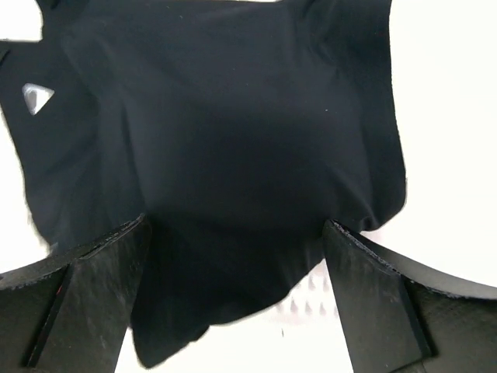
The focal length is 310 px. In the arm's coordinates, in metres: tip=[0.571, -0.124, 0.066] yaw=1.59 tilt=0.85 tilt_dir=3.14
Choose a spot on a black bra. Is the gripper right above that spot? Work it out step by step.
Black bra: pixel (217, 116)
Where the gripper would land: (236, 220)
Offset right in the image ≈ -0.010 m
Offset up in the image ≈ 0.056 m
Image right, in the arm's axes = (cos(yaw), sin(yaw)) = (cos(1.59), sin(1.59)) = (-0.019, 1.000)
Image up, in the arm's axes = (-sin(yaw), cos(yaw)) = (-1.000, -0.019)
Move = offset right * image right + offset up * image up = -0.010 * (-0.019, 1.000) + 0.056 * (-1.000, -0.019) = (-0.056, -0.011) m
Target = tip + move = (0.571, -0.124) + (-0.056, -0.011) = (0.515, -0.135) m
Distance to move = sqrt((-0.056)^2 + (-0.011)^2) = 0.057 m
Lined up (within 0.02 m)? 0.057 >= 0.02, so no
